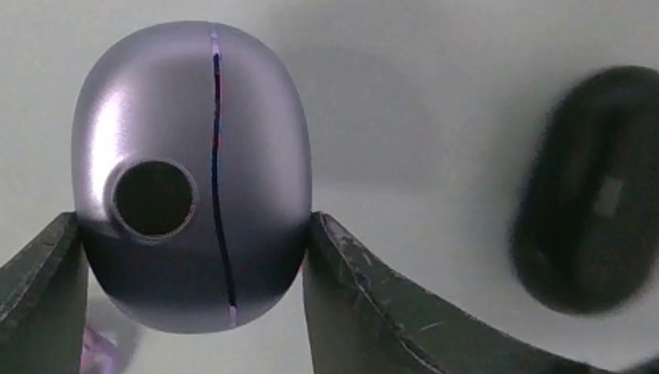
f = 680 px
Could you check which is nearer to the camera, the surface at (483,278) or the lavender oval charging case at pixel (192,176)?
The lavender oval charging case at pixel (192,176) is nearer.
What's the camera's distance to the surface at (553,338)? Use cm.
Roughly 21.7 cm from the viewpoint.
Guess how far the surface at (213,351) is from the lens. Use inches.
Somewhere near 7.5 in.
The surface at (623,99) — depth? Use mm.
Close to 183 mm.
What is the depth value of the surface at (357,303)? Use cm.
The depth is 9.7 cm.
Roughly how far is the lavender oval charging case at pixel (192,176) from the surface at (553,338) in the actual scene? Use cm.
I'd say 13.8 cm.
